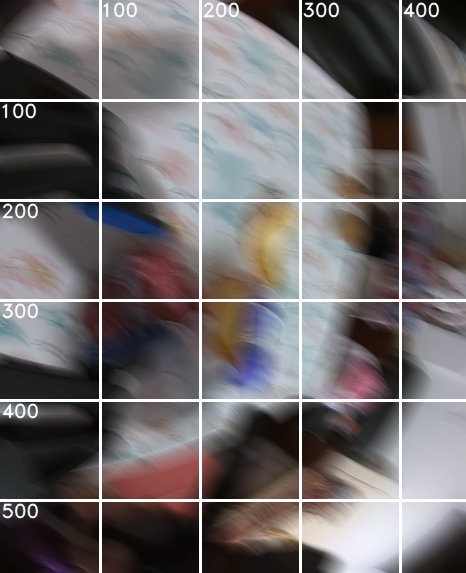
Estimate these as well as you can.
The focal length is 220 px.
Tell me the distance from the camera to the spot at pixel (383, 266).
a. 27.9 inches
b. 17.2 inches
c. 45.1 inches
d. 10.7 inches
c
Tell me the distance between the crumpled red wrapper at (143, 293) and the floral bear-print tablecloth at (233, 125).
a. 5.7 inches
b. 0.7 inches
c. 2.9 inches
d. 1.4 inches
a
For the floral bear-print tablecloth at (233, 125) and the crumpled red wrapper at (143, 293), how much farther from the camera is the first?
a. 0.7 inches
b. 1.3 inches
b
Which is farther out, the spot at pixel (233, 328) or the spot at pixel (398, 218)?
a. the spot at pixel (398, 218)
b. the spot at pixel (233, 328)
a
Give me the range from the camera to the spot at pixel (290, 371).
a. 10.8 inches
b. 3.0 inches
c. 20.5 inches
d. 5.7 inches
a
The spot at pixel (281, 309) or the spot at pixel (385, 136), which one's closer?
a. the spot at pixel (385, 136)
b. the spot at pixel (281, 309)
b
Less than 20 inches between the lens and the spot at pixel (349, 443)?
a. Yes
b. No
b
